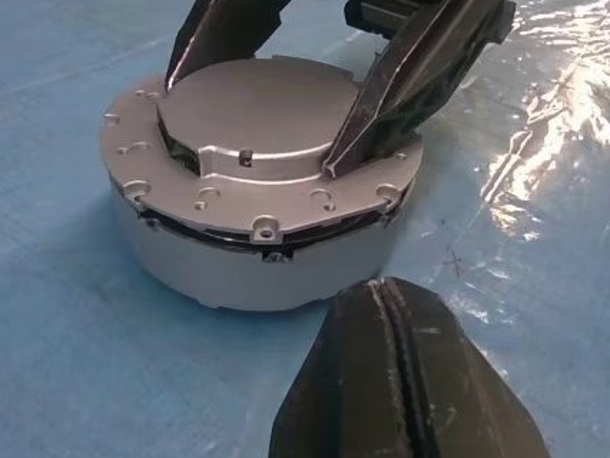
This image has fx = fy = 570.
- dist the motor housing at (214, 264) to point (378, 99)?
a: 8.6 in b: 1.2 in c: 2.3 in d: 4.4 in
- c
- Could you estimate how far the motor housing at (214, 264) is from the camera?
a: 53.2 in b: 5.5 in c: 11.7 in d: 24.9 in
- b
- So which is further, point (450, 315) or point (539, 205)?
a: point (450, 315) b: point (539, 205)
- b
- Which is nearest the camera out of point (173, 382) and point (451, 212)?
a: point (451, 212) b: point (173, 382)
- b
